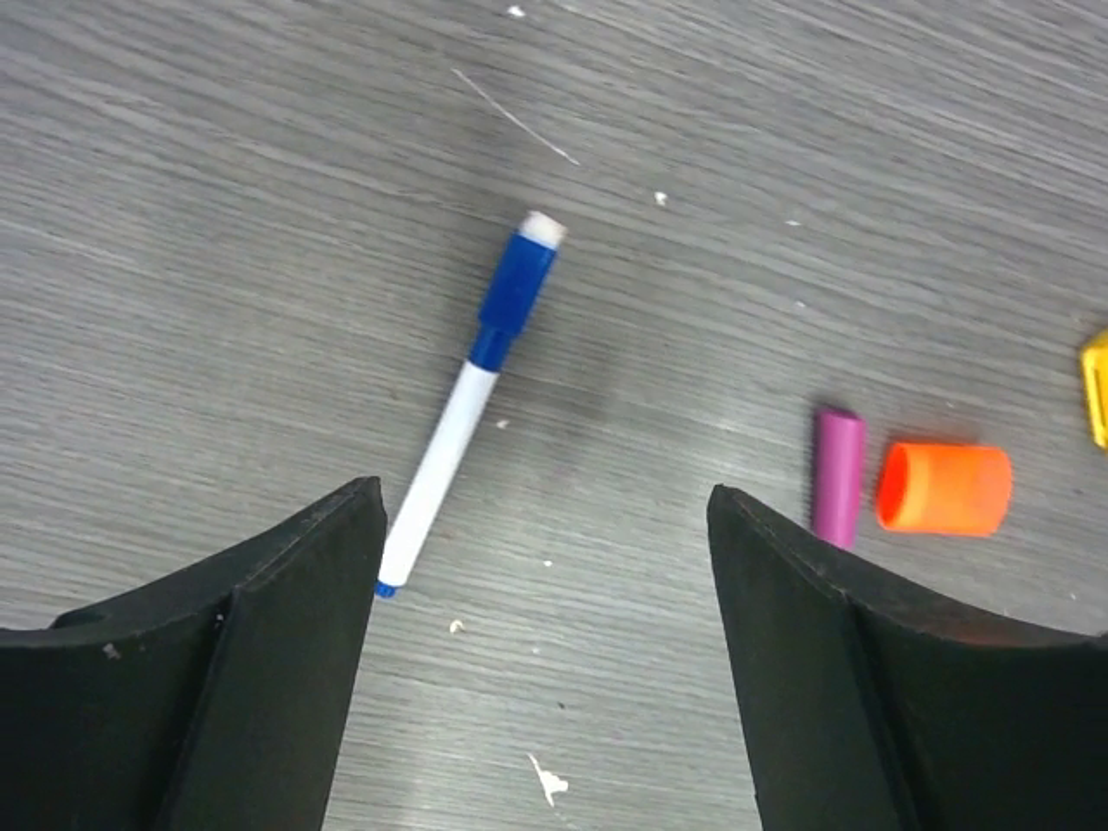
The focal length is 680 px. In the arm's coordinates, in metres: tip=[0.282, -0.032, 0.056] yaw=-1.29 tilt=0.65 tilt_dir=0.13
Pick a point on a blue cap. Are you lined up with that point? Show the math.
Blue cap: pixel (532, 246)
Spot straight below the gripper: (529, 443)
Offset right in the image: about -0.001 m
Offset up in the image: about 0.053 m
Image right, in the arm's axes = (cos(yaw), sin(yaw)) = (cos(-1.29), sin(-1.29)) = (0.277, -0.961)
Image up, in the arm's axes = (-sin(yaw), cos(yaw)) = (0.961, 0.277)
Move = offset right * image right + offset up * image up = -0.001 * (0.277, -0.961) + 0.053 * (0.961, 0.277) = (0.051, 0.016) m
Target = tip + move = (0.282, -0.032) + (0.051, 0.016) = (0.333, -0.016) m
Distance to move = sqrt(0.051^2 + 0.016^2) = 0.053 m
Lined up (within 0.02 m)? 0.053 >= 0.02, so no
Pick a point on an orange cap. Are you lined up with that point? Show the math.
Orange cap: pixel (940, 489)
Spot straight below the gripper: (529, 443)
Offset right in the image: about 0.114 m
Offset up in the image: about -0.011 m
Image right, in the arm's axes = (cos(yaw), sin(yaw)) = (cos(-1.29), sin(-1.29)) = (0.277, -0.961)
Image up, in the arm's axes = (-sin(yaw), cos(yaw)) = (0.961, 0.277)
Move = offset right * image right + offset up * image up = 0.114 * (0.277, -0.961) + (-0.011) * (0.961, 0.277) = (0.021, -0.113) m
Target = tip + move = (0.282, -0.032) + (0.021, -0.113) = (0.303, -0.145) m
Distance to move = sqrt(0.021^2 + (-0.113)^2) = 0.115 m
Lined up (within 0.02 m)? 0.115 >= 0.02, so no
